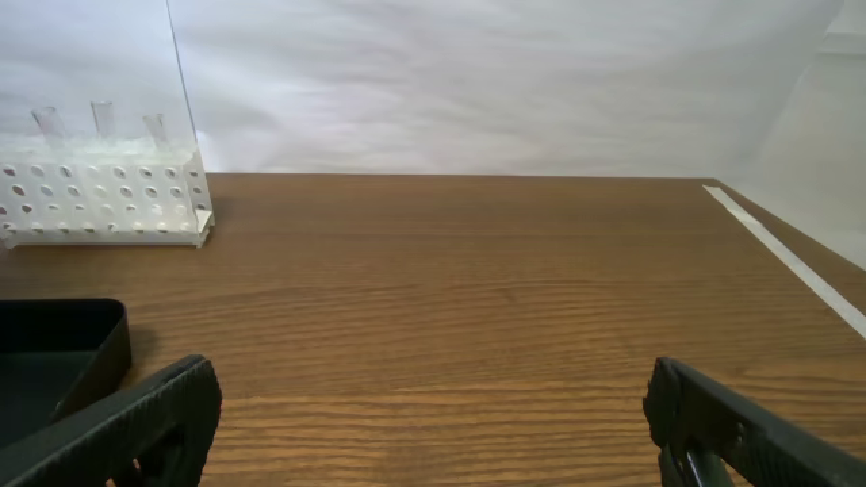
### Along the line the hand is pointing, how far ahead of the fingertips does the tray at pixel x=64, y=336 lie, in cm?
13.7 centimetres ahead.

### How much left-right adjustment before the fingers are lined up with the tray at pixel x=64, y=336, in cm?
Should be 26.8 centimetres to the left.

